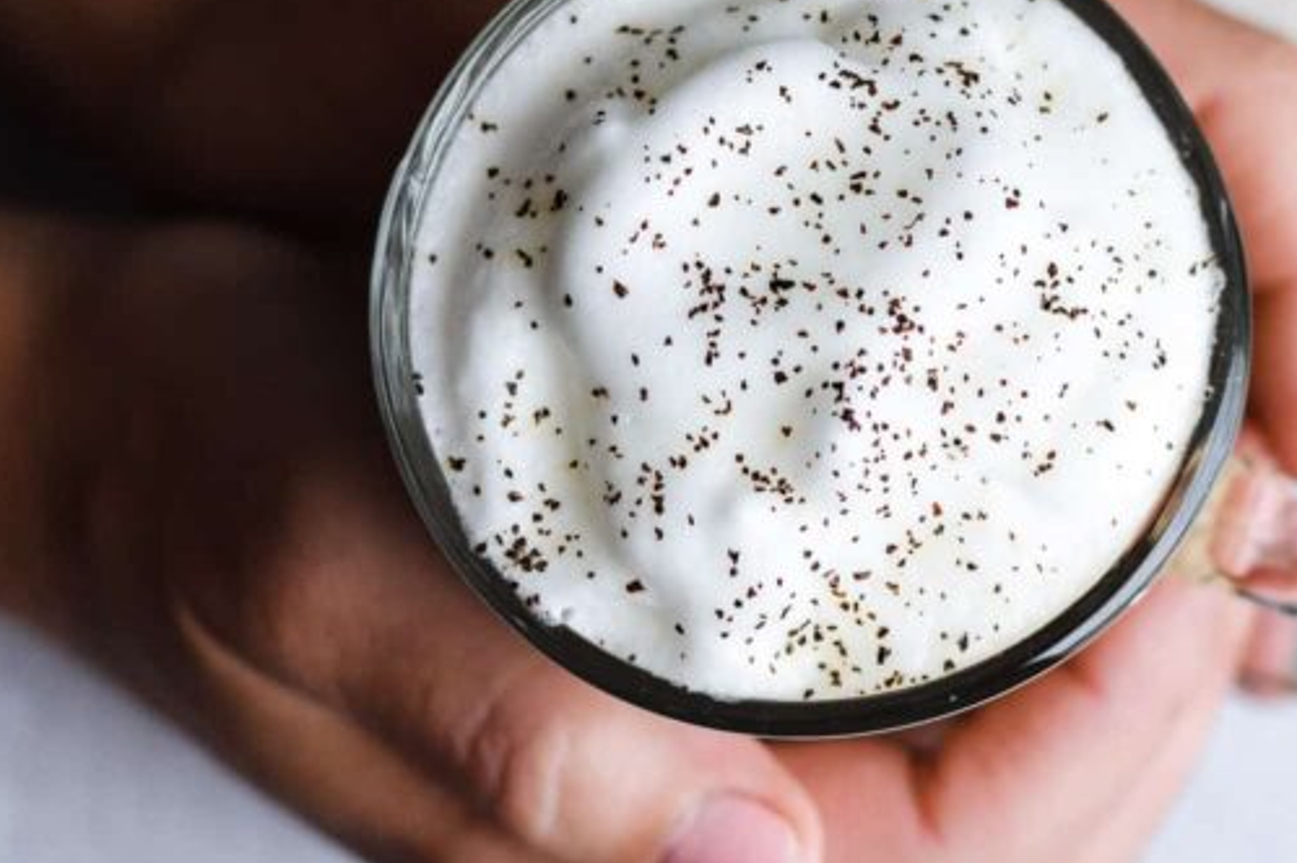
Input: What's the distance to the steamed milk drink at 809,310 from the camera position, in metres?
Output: approximately 0.328 metres
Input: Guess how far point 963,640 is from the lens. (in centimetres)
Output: approximately 32.6 centimetres
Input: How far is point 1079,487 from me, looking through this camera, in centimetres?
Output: approximately 32.9 centimetres
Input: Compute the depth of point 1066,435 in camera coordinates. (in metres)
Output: approximately 0.329 metres
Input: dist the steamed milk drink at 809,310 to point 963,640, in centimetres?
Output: approximately 3.1 centimetres
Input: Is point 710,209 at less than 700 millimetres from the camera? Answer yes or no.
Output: yes
